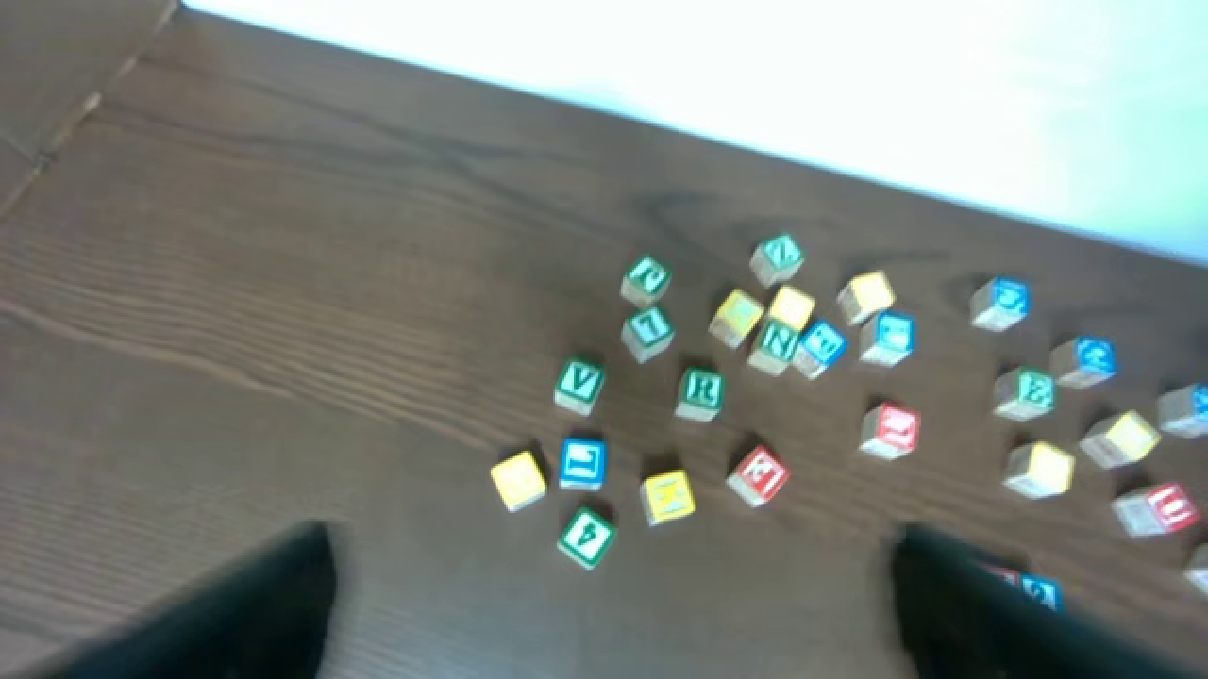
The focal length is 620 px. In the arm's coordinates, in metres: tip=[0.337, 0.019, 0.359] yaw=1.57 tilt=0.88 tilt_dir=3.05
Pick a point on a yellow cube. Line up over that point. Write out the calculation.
Yellow cube: at (518, 478)
Spot straight below the gripper: (551, 599)
Gap right in the image ≈ -0.027 m
Gap up in the image ≈ 0.079 m
Image right, in the arm's axes = (cos(yaw), sin(yaw)) = (cos(1.57), sin(1.57)) = (0.001, 1.000)
Image up, in the arm's axes = (-sin(yaw), cos(yaw)) = (-1.000, 0.001)
Move = gap right × image right + gap up × image up = -0.027 × (0.001, 1.000) + 0.079 × (-1.000, 0.001) = (-0.079, -0.027) m
Target = tip + move = (0.337, 0.019) + (-0.079, -0.027) = (0.258, -0.008) m
Distance to move = √((-0.079)² + (-0.027)²) = 0.083 m
Already lined up (within 0.02 m)? 0.083 ≥ 0.02, so no
